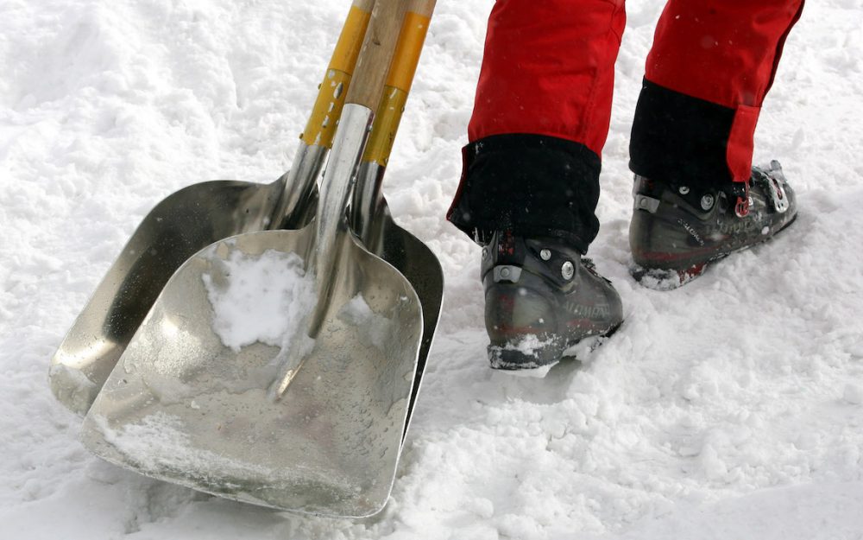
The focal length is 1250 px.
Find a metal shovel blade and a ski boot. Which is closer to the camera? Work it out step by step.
Metal shovel blade: pixel (234, 409), depth ≈ 143.4 cm
Ski boot: pixel (703, 223), depth ≈ 177.9 cm
Compare the depths: 143.4 < 177.9
Closer: metal shovel blade
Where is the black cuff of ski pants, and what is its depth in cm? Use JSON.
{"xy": [528, 188], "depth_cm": 156.7}
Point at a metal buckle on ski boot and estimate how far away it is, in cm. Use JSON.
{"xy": [773, 186], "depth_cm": 184.8}
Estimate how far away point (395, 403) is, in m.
1.42
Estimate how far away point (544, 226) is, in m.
1.57
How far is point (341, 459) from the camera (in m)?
1.39
